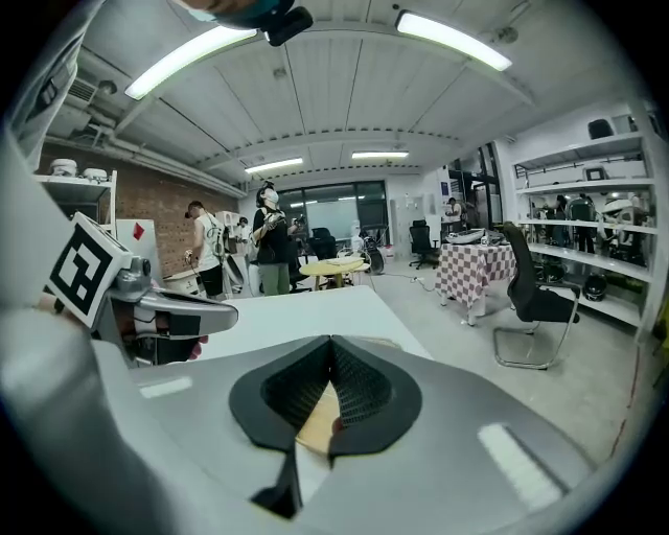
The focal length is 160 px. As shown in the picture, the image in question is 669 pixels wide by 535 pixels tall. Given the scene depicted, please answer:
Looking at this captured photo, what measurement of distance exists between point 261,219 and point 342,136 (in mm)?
2419

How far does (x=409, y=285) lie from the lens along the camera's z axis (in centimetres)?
262.8

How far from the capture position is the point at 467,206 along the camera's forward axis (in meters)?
4.25

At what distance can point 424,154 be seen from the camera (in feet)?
11.19

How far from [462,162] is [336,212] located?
544.1 cm

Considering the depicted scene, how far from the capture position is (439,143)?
2.60m

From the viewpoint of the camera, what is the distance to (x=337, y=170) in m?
4.54

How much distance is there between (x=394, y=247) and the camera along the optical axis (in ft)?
15.34

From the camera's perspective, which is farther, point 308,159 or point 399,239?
point 399,239

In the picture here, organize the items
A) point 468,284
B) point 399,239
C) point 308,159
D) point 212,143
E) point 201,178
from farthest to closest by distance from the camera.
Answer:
point 399,239 > point 308,159 > point 201,178 > point 212,143 > point 468,284

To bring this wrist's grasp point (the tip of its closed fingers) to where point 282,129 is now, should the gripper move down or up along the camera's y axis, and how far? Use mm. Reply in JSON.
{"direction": "up", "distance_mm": 2383}

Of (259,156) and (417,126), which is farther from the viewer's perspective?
(259,156)

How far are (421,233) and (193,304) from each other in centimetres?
436.0

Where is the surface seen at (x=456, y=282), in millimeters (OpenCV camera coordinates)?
(1392, 250, 1467)

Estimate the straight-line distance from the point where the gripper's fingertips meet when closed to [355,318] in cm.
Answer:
30.8

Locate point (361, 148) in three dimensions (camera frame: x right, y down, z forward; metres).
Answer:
(0.748, -2.680, 3.317)

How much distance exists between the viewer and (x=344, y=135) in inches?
101.01

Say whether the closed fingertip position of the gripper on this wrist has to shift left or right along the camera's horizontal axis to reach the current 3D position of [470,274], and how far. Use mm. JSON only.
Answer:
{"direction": "right", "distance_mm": 1367}

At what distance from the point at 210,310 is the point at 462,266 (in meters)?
1.91

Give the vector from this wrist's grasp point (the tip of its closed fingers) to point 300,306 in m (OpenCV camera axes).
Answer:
(-0.087, 0.096, 0.381)

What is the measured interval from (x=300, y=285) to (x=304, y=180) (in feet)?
11.10

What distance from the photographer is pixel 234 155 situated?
258.9 centimetres

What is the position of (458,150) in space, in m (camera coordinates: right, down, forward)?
(3.127, -2.664, 2.759)

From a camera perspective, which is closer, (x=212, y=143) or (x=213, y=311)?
(x=213, y=311)

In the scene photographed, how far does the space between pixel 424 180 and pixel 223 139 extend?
5.59 meters

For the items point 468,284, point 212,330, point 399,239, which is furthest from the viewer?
point 399,239

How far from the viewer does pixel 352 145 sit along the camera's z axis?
10.349 ft
